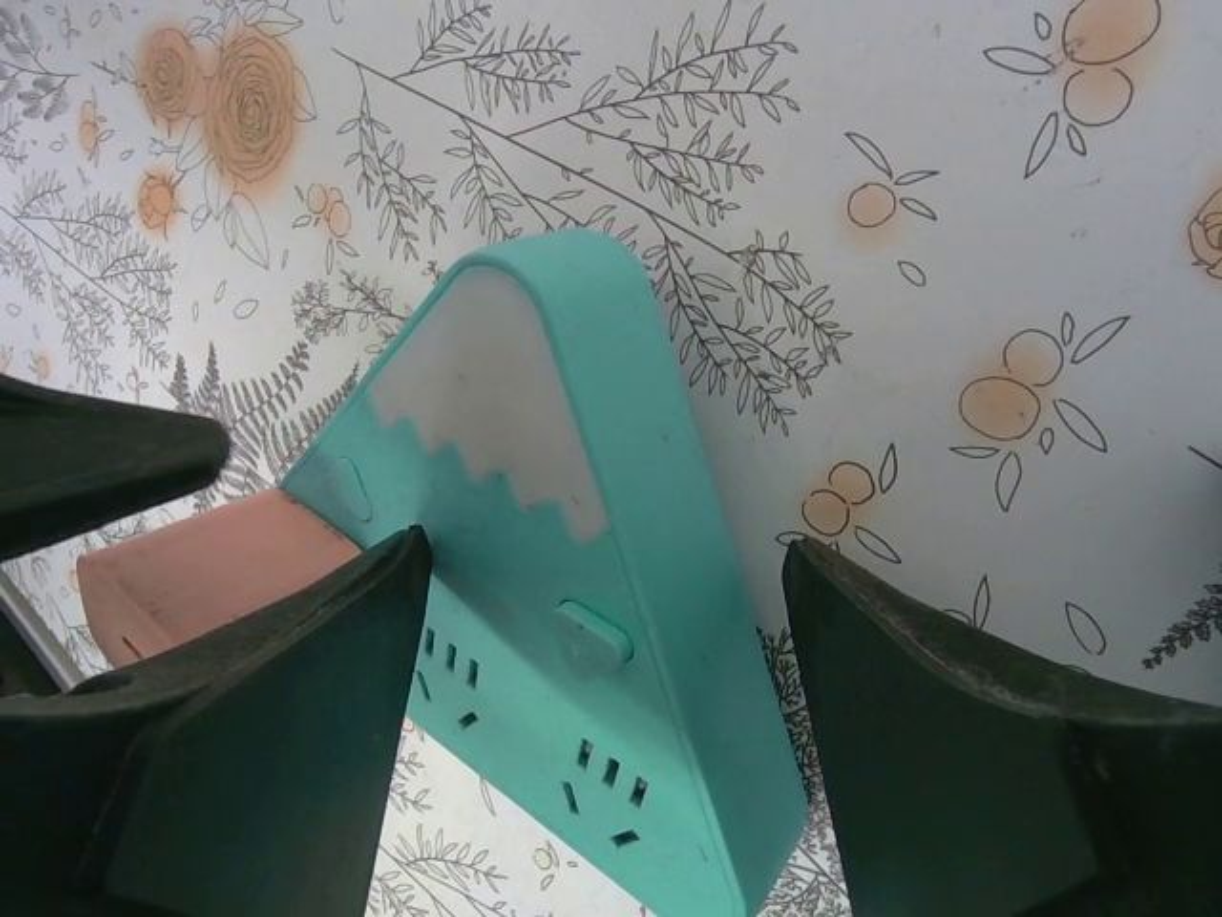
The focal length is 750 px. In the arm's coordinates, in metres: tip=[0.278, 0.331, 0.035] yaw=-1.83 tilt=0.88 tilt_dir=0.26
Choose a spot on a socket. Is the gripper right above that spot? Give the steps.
Socket: pixel (556, 575)
Going straight down, the gripper lands at: (606, 552)
Offset right in the image ≈ 0.001 m
Offset up in the image ≈ 0.000 m
Image right, in the arm's axes = (cos(yaw), sin(yaw)) = (cos(-1.83), sin(-1.83)) = (-0.256, -0.967)
Image up, in the arm's axes = (-sin(yaw), cos(yaw)) = (0.967, -0.256)
Move = offset right · image right + offset up · image up = 0.001 · (-0.256, -0.967) + 0.000 · (0.967, -0.256) = (0.000, -0.001) m
New position = tip + move = (0.278, 0.331) + (0.000, -0.001) = (0.278, 0.330) m
Length of the move = √(0.000² + (-0.001)²) = 0.001 m
Lined up (within 0.02 m)? 0.001 < 0.02, so yes
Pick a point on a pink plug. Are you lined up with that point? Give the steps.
Pink plug: pixel (182, 562)
Going straight down, the gripper lands at: (606, 552)
Offset right in the image ≈ -0.071 m
Offset up in the image ≈ -0.002 m
Image right, in the arm's axes = (cos(yaw), sin(yaw)) = (cos(-1.83), sin(-1.83)) = (-0.256, -0.967)
Image up, in the arm's axes = (-sin(yaw), cos(yaw)) = (0.967, -0.256)
Move = offset right · image right + offset up · image up = -0.071 · (-0.256, -0.967) + (-0.002) · (0.967, -0.256) = (0.016, 0.069) m
New position = tip + move = (0.278, 0.331) + (0.016, 0.069) = (0.294, 0.400) m
Length of the move = √(0.016² + 0.069²) = 0.071 m
Lined up (within 0.02 m)? 0.071 ≥ 0.02, so no
